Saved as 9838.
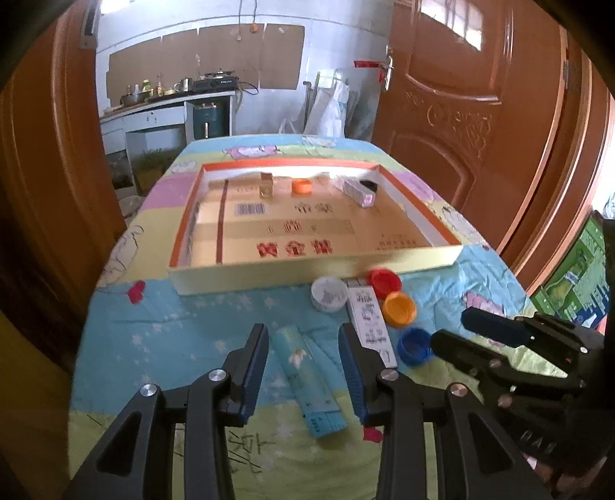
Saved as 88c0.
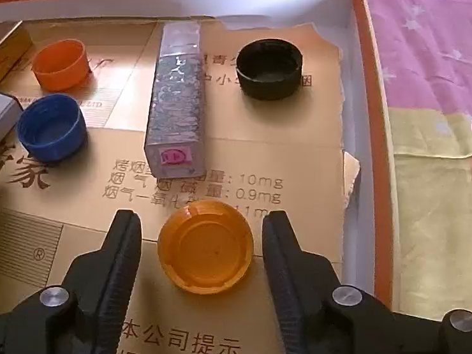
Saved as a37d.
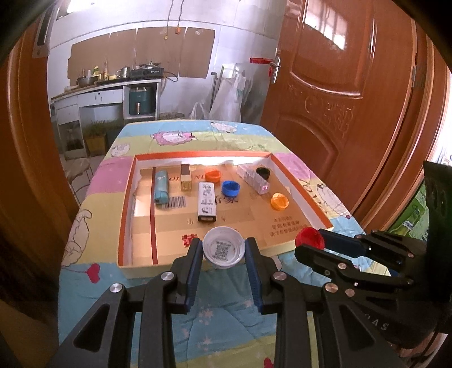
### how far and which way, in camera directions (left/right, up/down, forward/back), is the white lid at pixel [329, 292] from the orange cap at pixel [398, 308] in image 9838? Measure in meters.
0.058 m left, then 0.014 m up, then 0.004 m forward

